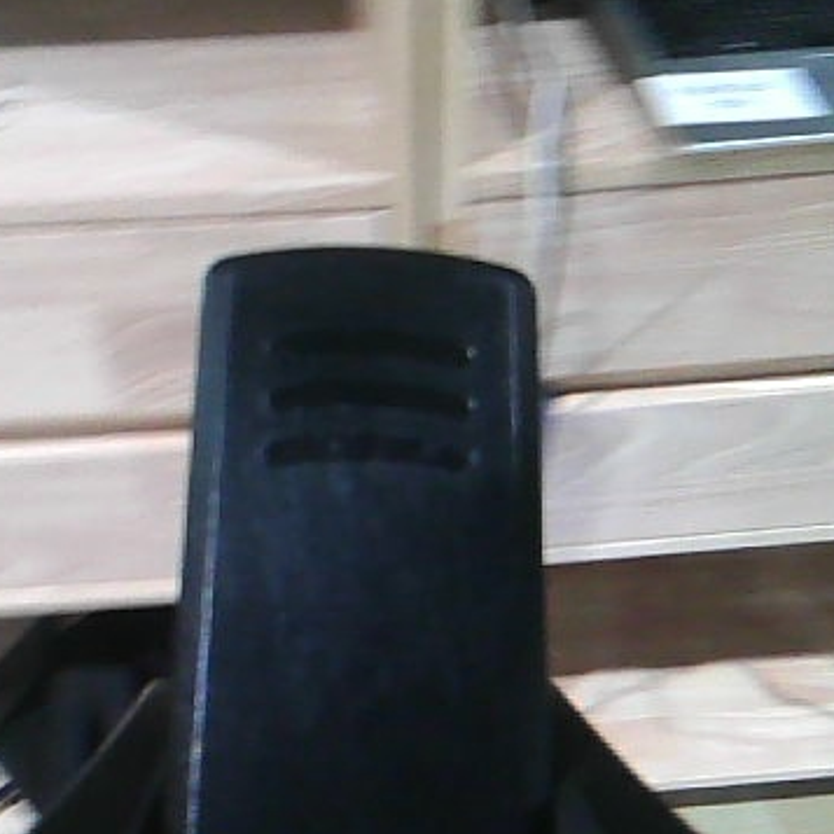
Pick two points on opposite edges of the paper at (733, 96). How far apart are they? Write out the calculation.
Physical size ~ 9.5 cm
Endpoints: (646, 101), (821, 92)
Apparent size = sqrt((821 - 646)**2 + (101 - 92)**2) = 175 px
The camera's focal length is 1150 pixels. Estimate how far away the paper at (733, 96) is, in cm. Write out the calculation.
Depth = focal length * physical size / apparent size = 1150 * 9.5 / 175 = 62.4 cm
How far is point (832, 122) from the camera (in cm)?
60.5
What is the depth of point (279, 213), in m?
0.595
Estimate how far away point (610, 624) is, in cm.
119.6
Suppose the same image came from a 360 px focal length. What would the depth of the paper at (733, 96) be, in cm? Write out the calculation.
Depth = focal length * physical size / apparent size = 360 * 9.5 / 175 = 19.5 cm
